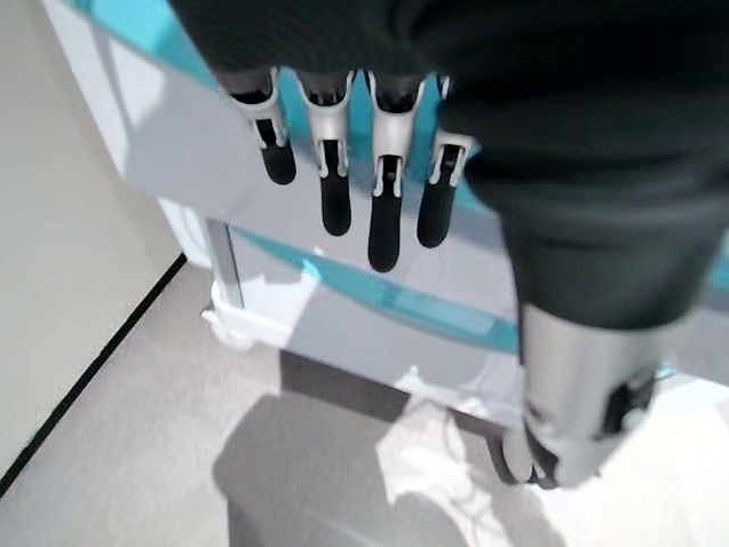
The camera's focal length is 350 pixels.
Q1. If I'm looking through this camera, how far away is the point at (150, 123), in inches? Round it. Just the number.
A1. 12

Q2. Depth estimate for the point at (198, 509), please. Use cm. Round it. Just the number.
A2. 50

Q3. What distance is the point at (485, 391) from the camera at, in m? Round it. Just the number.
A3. 0.40

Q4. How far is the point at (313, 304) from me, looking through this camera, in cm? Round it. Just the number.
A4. 38

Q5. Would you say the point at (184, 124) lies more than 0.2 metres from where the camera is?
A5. yes

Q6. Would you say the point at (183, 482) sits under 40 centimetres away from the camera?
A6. no

